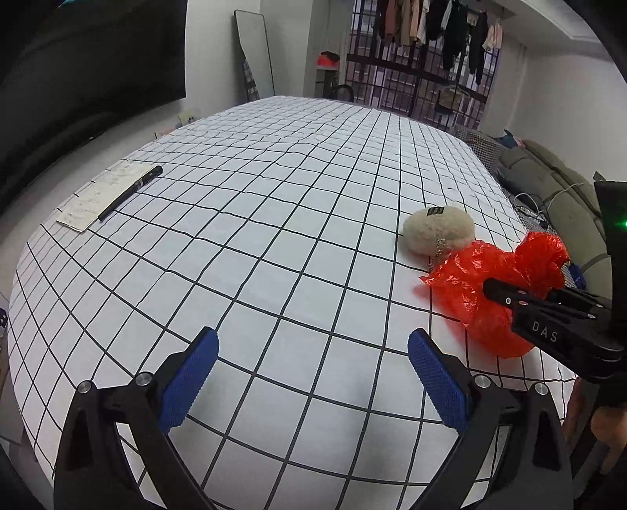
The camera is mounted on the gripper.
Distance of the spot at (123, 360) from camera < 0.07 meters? no
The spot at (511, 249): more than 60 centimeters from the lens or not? no
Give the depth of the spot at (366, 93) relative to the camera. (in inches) 120.8
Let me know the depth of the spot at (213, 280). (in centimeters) 19.0
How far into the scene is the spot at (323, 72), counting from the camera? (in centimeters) 233.9
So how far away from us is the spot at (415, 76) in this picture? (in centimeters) 259.3
